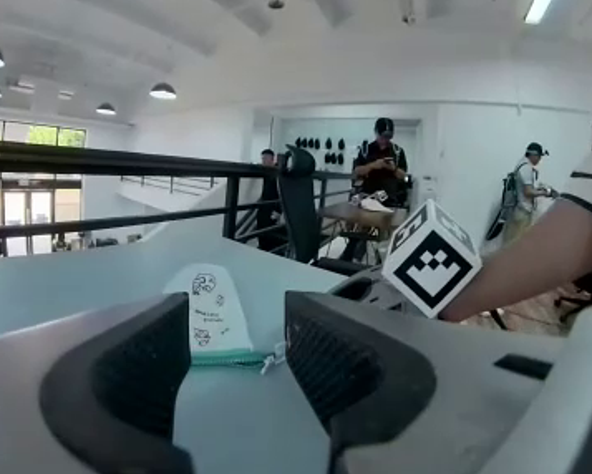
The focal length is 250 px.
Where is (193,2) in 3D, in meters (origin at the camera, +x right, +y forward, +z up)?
(-1.576, 2.779, 3.895)

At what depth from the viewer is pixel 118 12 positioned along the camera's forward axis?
242.3cm

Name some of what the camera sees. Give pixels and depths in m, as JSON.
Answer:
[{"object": "pouch", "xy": [214, 317], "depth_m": 0.367}]

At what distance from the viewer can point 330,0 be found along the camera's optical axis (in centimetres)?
289.1

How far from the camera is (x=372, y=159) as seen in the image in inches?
98.41

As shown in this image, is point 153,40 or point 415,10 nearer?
point 415,10

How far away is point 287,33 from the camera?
3.897 metres

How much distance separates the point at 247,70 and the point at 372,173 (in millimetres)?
3799

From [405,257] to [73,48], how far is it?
669.1cm

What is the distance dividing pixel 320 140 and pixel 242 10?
3456 millimetres

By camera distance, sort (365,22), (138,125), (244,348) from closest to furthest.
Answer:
(244,348), (365,22), (138,125)

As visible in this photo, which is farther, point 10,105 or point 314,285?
point 10,105

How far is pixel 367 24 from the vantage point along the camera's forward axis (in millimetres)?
3336

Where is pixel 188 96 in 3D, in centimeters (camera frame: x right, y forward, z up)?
(-256.8, 506.8, 337.6)

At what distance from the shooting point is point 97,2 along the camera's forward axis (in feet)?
6.724

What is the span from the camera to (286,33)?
12.796ft

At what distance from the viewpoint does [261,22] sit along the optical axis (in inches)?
143.61

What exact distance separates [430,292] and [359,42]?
472.6cm
